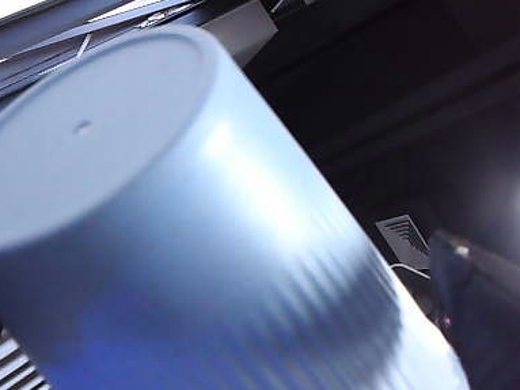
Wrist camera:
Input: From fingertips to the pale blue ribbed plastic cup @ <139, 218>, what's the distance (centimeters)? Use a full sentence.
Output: The Euclidean distance from the gripper fingertips to the pale blue ribbed plastic cup @ <139, 218> is 5.8 centimeters.
